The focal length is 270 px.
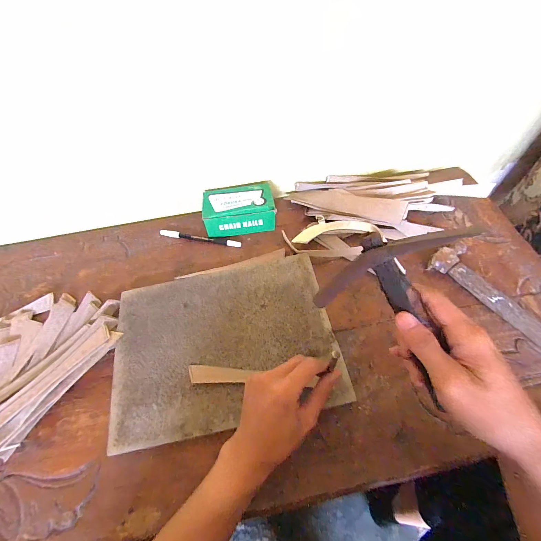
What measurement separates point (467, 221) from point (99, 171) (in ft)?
4.254

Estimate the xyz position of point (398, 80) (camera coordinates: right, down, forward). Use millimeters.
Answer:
(275, -410, 587)

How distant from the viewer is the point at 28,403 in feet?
1.063

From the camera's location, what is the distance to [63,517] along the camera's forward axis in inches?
11.68

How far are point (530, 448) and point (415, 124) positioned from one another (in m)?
0.653

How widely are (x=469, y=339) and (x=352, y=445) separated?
0.195 meters

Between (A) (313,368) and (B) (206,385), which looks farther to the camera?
(B) (206,385)

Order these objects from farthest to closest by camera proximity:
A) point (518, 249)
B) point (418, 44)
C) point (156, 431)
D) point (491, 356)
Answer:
point (418, 44), point (518, 249), point (156, 431), point (491, 356)

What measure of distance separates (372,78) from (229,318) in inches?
23.44

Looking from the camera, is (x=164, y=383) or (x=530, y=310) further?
(x=530, y=310)

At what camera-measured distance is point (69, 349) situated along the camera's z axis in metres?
0.363

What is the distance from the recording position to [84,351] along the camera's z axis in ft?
1.189

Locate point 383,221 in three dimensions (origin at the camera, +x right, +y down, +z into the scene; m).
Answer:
(0.184, -0.079, 0.444)

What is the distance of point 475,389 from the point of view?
0.629ft

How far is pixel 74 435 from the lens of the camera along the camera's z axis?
33.5cm

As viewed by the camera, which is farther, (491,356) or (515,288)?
(515,288)

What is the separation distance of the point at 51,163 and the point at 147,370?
3.776 feet

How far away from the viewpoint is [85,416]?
1.131 feet

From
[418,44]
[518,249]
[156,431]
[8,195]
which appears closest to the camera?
[156,431]

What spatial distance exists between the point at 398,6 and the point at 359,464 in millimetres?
751

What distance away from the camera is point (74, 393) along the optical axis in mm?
358

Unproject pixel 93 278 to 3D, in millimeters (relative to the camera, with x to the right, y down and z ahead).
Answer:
(-297, 14, 455)

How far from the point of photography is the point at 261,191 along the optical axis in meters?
0.468
